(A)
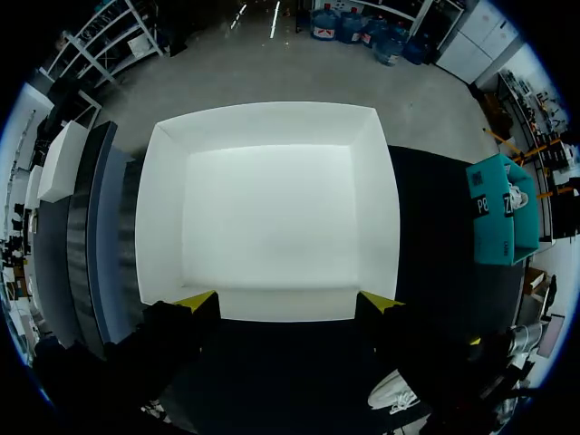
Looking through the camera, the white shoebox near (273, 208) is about 36.9 centimeters away.
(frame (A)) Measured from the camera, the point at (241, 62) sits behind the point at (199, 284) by 7.9 centimeters.
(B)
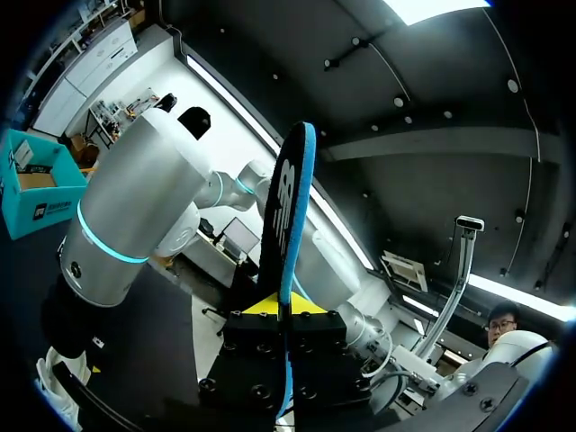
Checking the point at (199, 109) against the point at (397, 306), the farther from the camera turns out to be the point at (397, 306).
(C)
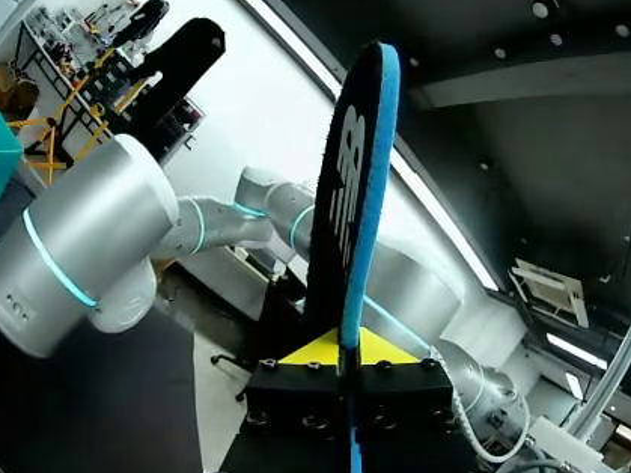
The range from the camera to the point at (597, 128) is 163.0 centimeters.
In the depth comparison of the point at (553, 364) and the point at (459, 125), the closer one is the point at (459, 125).
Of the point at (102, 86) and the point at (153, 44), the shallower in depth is the point at (102, 86).
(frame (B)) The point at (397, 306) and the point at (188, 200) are 624.9 centimeters apart.
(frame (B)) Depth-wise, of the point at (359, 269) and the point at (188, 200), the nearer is the point at (188, 200).
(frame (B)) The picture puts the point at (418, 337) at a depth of 413.1 centimeters.
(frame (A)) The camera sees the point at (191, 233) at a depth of 36.6 centimeters.
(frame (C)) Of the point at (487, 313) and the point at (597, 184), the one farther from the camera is the point at (487, 313).
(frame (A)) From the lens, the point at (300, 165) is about 37.6 centimeters away.
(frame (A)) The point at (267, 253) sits 36.2 centimeters from the camera.
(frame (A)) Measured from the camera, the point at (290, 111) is 26.5 centimeters away.
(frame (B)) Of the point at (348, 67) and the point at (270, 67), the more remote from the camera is the point at (270, 67).
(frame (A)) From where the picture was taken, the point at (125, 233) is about 37.3 centimeters away.
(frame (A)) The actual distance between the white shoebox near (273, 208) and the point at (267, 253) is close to 8.6 centimeters.
